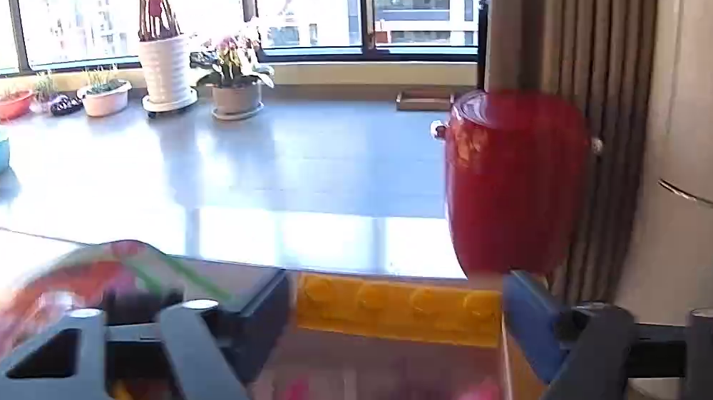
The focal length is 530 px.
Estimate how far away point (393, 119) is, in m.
2.633
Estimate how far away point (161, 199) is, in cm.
194.5
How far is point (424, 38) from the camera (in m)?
3.234
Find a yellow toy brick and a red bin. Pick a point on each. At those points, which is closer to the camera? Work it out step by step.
Yellow toy brick: pixel (398, 309), depth ~ 13.6 cm
Red bin: pixel (514, 183), depth ~ 88.4 cm
Comparison: 13.6 < 88.4
Closer to the camera: yellow toy brick
